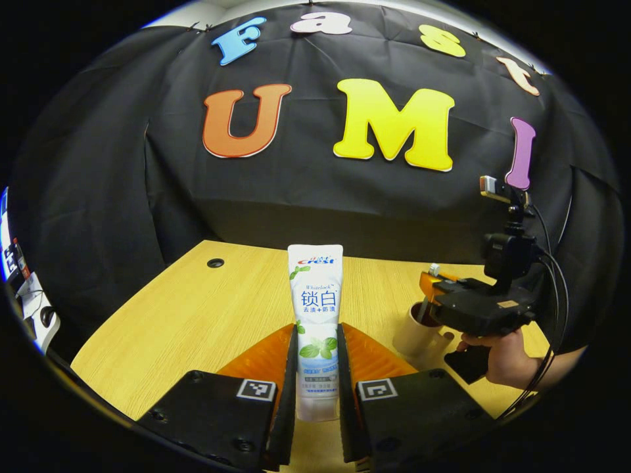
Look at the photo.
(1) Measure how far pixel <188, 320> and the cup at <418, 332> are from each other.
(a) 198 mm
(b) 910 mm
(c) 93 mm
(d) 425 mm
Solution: d
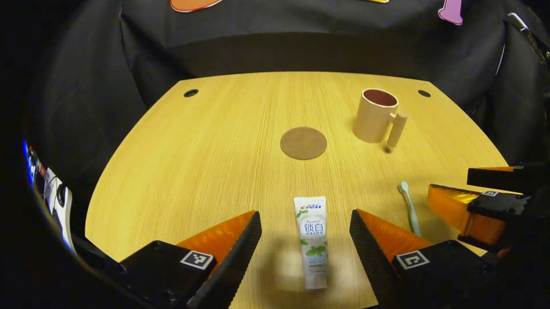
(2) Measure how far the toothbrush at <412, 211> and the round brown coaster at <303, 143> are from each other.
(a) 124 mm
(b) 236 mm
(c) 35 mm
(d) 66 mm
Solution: b
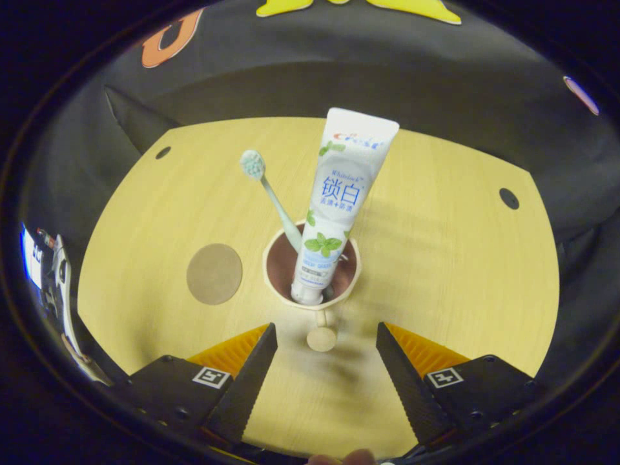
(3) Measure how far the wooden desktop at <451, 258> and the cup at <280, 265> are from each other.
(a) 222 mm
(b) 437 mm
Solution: a
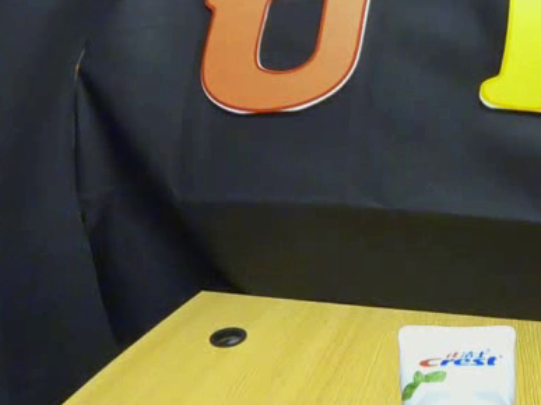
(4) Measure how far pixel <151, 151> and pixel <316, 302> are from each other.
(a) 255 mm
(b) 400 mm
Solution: b
